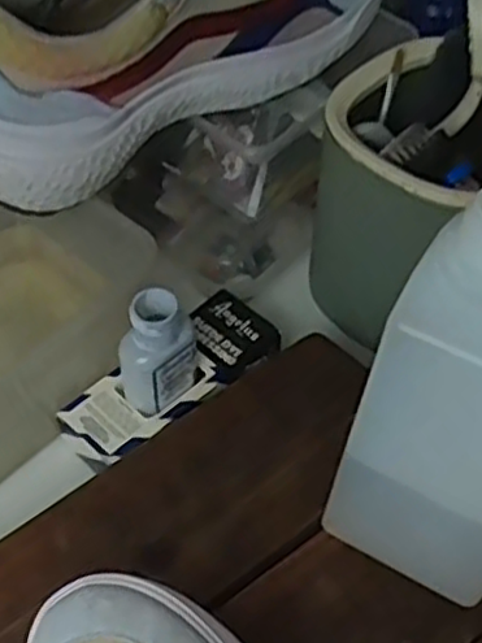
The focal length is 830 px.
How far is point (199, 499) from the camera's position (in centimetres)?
44.8

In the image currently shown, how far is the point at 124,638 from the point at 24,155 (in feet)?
0.907

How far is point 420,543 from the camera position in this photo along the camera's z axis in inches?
15.45

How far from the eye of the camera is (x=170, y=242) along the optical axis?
59.4 cm

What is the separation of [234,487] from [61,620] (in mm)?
173

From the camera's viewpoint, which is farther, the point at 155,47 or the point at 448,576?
the point at 155,47

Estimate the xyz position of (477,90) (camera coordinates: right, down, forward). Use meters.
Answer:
(0.118, -0.114, 0.465)

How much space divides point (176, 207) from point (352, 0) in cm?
17.7

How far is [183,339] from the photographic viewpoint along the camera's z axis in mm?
475

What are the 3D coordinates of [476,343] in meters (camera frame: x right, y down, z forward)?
(0.078, 0.009, 0.293)

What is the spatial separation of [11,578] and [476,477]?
23.1cm

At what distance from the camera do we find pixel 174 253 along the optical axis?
593 mm

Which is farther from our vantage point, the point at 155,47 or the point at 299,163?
the point at 299,163

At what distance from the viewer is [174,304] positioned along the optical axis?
0.462m

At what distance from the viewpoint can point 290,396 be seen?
495 millimetres

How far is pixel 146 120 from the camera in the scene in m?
0.503

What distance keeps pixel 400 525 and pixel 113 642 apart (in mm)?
159

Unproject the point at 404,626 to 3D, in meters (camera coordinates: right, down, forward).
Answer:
(0.082, 0.152, 0.409)

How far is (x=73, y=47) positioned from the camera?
1.448 feet

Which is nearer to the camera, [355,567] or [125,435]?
[355,567]

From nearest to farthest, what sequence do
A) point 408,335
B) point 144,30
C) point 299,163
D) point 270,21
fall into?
point 408,335 → point 144,30 → point 270,21 → point 299,163

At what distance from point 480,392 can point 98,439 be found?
0.811ft

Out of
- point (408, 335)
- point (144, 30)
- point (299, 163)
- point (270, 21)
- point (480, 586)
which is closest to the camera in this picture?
point (408, 335)
